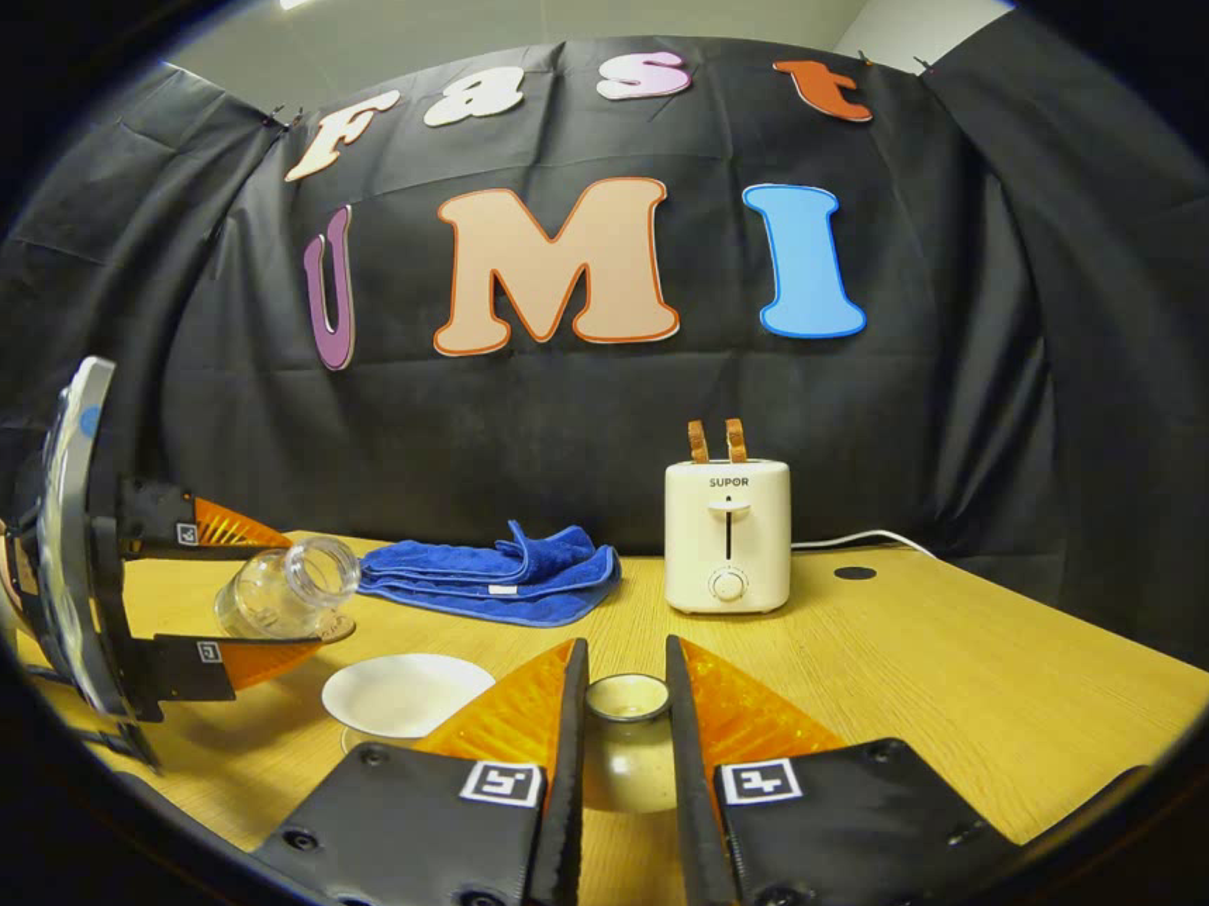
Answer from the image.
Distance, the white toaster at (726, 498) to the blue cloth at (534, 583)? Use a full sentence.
Going straight from the white toaster at (726, 498) to the blue cloth at (534, 583) covers 26 cm.
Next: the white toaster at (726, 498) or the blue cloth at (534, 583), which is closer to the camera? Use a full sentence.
Depth-wise, of the white toaster at (726, 498) and the blue cloth at (534, 583), the nearer is the white toaster.
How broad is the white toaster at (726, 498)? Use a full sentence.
The real-world width of the white toaster at (726, 498) is close to 12 cm.
